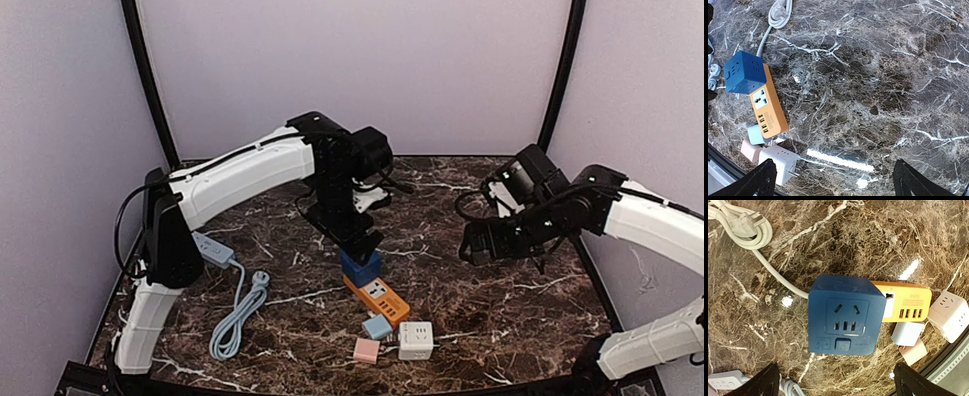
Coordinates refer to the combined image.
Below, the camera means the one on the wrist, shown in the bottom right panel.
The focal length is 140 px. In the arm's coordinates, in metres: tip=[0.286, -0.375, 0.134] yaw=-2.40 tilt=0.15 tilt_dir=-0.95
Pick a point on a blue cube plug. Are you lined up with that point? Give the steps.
Blue cube plug: pixel (844, 318)
Where the gripper would land: (837, 352)
Error right in the picture ≈ 0.006 m
Error up in the picture ≈ 0.034 m
Picture right, in the arm's axes = (cos(yaw), sin(yaw)) = (cos(-2.40), sin(-2.40)) = (-0.737, -0.675)
Picture up, in the arm's axes = (-sin(yaw), cos(yaw)) = (0.675, -0.737)
Move = error right * picture right + error up * picture up = 0.006 * (-0.737, -0.675) + 0.034 * (0.675, -0.737) = (0.019, -0.029) m
New position = tip + move = (0.286, -0.375) + (0.019, -0.029) = (0.305, -0.404) m
Distance to move = sqrt(0.019^2 + (-0.029)^2) = 0.035 m
Lined up (within 0.02 m)? 0.035 >= 0.02, so no
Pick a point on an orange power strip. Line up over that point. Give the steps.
Orange power strip: pixel (907, 307)
Where the gripper would land: (837, 352)
Error right in the picture ≈ 0.095 m
Error up in the picture ≈ 0.019 m
Picture right, in the arm's axes = (cos(yaw), sin(yaw)) = (cos(-2.40), sin(-2.40)) = (-0.737, -0.675)
Picture up, in the arm's axes = (-sin(yaw), cos(yaw)) = (0.675, -0.737)
Move = error right * picture right + error up * picture up = 0.095 * (-0.737, -0.675) + 0.019 * (0.675, -0.737) = (-0.057, -0.078) m
New position = tip + move = (0.286, -0.375) + (-0.057, -0.078) = (0.229, -0.453) m
Distance to move = sqrt((-0.057)^2 + (-0.078)^2) = 0.097 m
Lined up before moving (within 0.02 m)? 0.097 >= 0.02, so no
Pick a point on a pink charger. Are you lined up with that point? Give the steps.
Pink charger: pixel (913, 351)
Where the gripper would land: (837, 352)
Error right in the picture ≈ 0.128 m
Error up in the picture ≈ -0.063 m
Picture right, in the arm's axes = (cos(yaw), sin(yaw)) = (cos(-2.40), sin(-2.40)) = (-0.737, -0.675)
Picture up, in the arm's axes = (-sin(yaw), cos(yaw)) = (0.675, -0.737)
Move = error right * picture right + error up * picture up = 0.128 * (-0.737, -0.675) + (-0.063) * (0.675, -0.737) = (-0.137, -0.040) m
New position = tip + move = (0.286, -0.375) + (-0.137, -0.040) = (0.149, -0.415) m
Distance to move = sqrt((-0.137)^2 + (-0.040)^2) = 0.143 m
Lined up (within 0.02 m)? 0.143 >= 0.02, so no
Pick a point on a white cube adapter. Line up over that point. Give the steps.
White cube adapter: pixel (951, 316)
Where the gripper would land: (837, 352)
Error right in the picture ≈ 0.163 m
Error up in the picture ≈ 0.009 m
Picture right, in the arm's axes = (cos(yaw), sin(yaw)) = (cos(-2.40), sin(-2.40)) = (-0.737, -0.675)
Picture up, in the arm's axes = (-sin(yaw), cos(yaw)) = (0.675, -0.737)
Move = error right * picture right + error up * picture up = 0.163 * (-0.737, -0.675) + 0.009 * (0.675, -0.737) = (-0.114, -0.117) m
New position = tip + move = (0.286, -0.375) + (-0.114, -0.117) = (0.172, -0.492) m
Distance to move = sqrt((-0.114)^2 + (-0.117)^2) = 0.163 m
Lined up before moving (within 0.02 m)? 0.163 >= 0.02, so no
